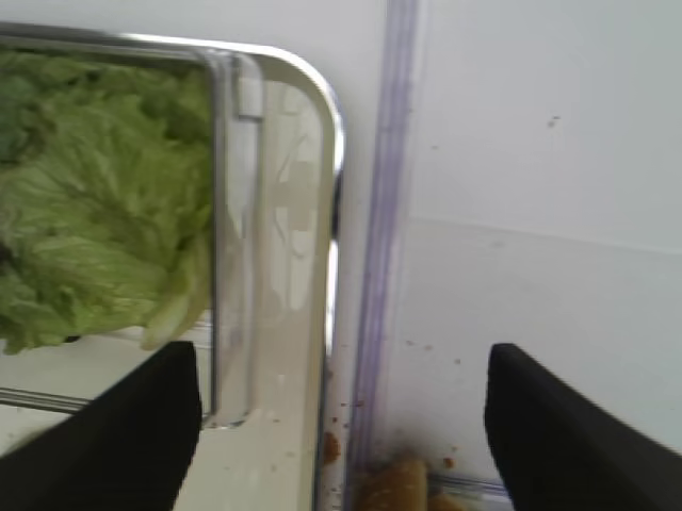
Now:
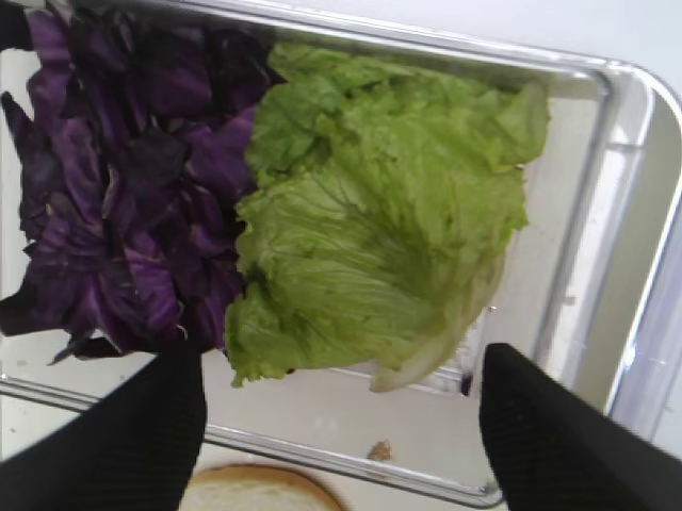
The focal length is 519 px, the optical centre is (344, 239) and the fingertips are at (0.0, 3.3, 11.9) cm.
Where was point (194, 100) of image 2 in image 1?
out of view
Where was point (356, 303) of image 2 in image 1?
[106, 273]
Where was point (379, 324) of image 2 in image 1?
[128, 288]
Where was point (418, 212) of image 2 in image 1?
[112, 186]
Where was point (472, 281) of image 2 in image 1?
[195, 244]
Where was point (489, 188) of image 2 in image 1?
[177, 162]
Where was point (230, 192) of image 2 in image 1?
out of view
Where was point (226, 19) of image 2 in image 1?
out of view
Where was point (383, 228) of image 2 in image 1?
[99, 203]
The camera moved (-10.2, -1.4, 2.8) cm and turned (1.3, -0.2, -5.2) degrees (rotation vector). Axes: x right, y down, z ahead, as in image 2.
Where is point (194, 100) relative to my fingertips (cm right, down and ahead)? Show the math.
Match in image 1: out of view, so can't triangulate
Depth ≈ 17.0 cm
Right of the camera = (x − centre x) × depth ÷ focal length = (194 − 344) × 17.0 ÷ 519 = -4.9 cm
Down from the camera = (y − centre y) × depth ÷ focal length = (100 − 239) × 17.0 ÷ 519 = -4.6 cm
Offset = (right, down, depth) − fingertips = (-4.9, -4.6, 17.0) − (0.0, 3.3, 11.9) = (-4.9, -7.9, 5.1) cm
Would the fingertips close on that exact spot? no
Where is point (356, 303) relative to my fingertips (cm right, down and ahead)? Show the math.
Match in image 1: (106, 273)
Lens distortion: small
Corrected for the turn = (106, 273) rotated by (-1.3, 0.2, 5.2) degrees = (105, 263)
Shift in x = 105 − 356 = -251 px
Pixels from centre = 105 − 344 = -239 px
Depth = (focal length × move right − pixels from centre × move ahead) ÷ shift = (519 × (-10.2) − (-239) × 2.8) ÷ (-251) = (-5293.8 − (-669.2)) ÷ (-251) = -4624.6 ÷ (-251) = 18.4 cm
Right of the camera = (x − centre x) × depth ÷ focal length = (356 − 344) × 18.4 ÷ 519 = 0.4 cm
Down from the camera = (y − centre y) × depth ÷ focal length = (303 − 239) × 18.4 ÷ 519 = 2.3 cm
Offset = (right, down, depth) − fingertips = (0.4, 2.3, 18.4) − (0.0, 3.3, 11.9) = (0.4, -1.0, 6.5) cm
Would the fingertips close on that exact spot? no
